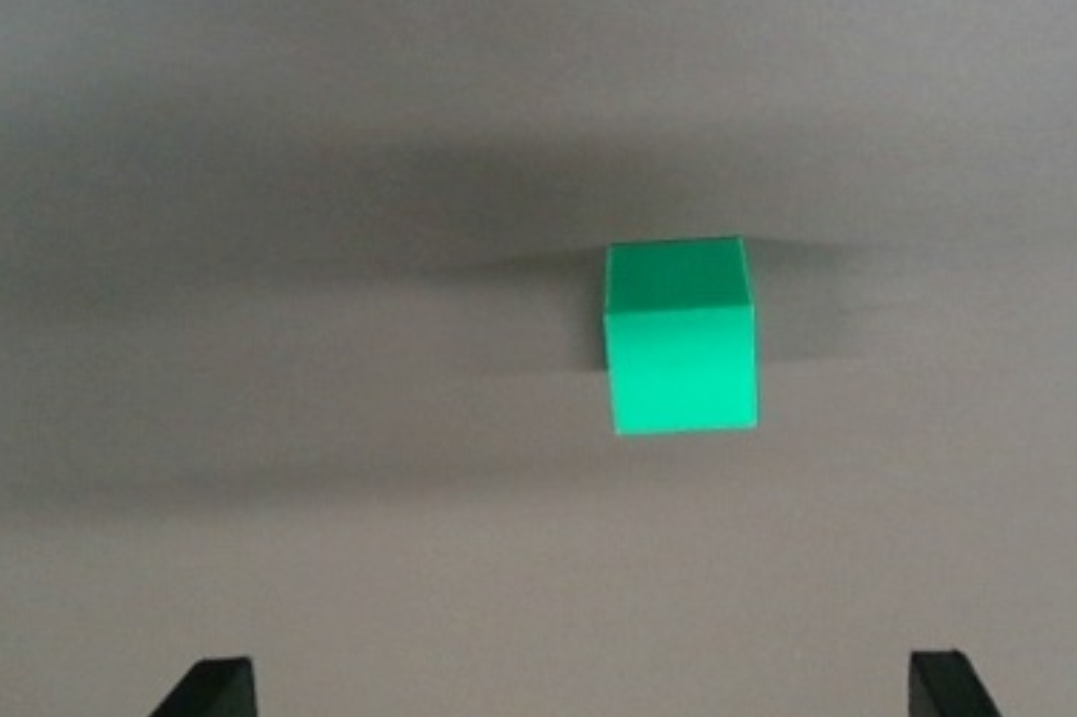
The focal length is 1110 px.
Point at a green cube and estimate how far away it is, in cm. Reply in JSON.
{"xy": [681, 292], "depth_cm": 25.1}
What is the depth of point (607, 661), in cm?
35.1
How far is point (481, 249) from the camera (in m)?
0.277
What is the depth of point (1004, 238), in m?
0.277
